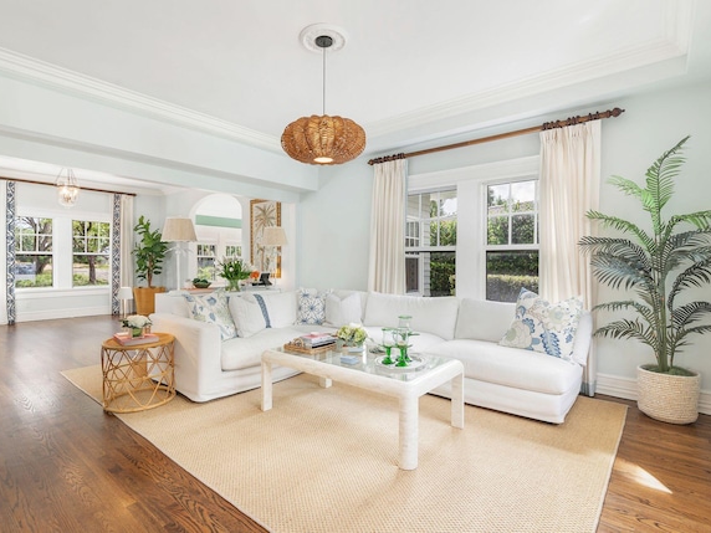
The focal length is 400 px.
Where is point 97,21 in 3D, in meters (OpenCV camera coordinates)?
(-1.72, -1.63, 2.58)

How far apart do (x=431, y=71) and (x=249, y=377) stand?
3.11 metres

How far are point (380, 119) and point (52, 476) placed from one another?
4.24m

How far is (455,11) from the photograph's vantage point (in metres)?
2.58

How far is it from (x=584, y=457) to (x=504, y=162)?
9.42ft

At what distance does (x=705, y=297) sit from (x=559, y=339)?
1188 mm

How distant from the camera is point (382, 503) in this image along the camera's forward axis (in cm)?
195

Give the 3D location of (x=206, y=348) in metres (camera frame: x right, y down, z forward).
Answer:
(-1.23, 0.68, 3.21)

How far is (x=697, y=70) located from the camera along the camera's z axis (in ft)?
10.1

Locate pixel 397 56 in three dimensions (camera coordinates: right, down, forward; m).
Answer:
(0.32, -1.66, 3.13)

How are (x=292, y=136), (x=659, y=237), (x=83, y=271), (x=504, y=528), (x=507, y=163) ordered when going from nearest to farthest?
(x=504, y=528), (x=292, y=136), (x=659, y=237), (x=507, y=163), (x=83, y=271)

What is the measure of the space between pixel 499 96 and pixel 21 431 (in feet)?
15.6

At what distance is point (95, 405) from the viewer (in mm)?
3131

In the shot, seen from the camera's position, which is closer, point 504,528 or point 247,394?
point 504,528

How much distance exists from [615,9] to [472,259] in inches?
96.8

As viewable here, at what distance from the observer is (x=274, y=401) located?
3.29 metres

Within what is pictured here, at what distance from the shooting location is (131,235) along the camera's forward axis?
8.48 m

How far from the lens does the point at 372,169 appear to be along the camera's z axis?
5.26 metres

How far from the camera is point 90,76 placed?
329 cm

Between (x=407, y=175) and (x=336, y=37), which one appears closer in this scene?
(x=336, y=37)

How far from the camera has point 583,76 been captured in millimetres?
3463

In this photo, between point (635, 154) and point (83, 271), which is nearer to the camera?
point (635, 154)

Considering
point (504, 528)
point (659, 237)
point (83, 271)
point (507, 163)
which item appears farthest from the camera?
point (83, 271)
